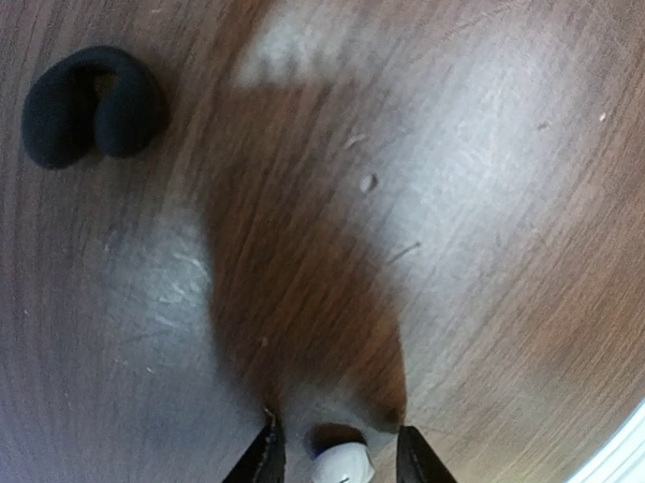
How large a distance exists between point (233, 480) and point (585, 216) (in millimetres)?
103

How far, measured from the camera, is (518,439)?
0.336ft

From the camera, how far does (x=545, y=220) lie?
7.4 centimetres

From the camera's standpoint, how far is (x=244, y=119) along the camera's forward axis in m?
0.06

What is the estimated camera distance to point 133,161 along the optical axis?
0.06 meters

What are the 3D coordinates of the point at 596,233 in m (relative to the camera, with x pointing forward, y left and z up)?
(0.076, -0.071, 0.003)

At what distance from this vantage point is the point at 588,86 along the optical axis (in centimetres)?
6.3

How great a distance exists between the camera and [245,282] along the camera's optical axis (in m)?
0.07

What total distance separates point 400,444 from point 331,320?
4.2 centimetres

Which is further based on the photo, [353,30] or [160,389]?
[160,389]

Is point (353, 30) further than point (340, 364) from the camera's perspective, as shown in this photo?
No

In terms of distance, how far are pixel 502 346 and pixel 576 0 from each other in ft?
0.29

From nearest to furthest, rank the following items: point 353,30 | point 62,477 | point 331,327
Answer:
point 353,30
point 331,327
point 62,477

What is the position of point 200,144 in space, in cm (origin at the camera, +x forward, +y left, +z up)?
(6.4, 2.3, 1.8)

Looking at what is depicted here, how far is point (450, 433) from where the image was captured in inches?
3.80

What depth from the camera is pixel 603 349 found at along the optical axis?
91 millimetres

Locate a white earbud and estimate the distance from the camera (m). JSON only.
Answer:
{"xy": [341, 470], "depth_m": 0.086}

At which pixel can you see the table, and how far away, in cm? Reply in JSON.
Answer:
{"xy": [488, 234], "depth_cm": 7.4}

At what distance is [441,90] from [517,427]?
0.11m
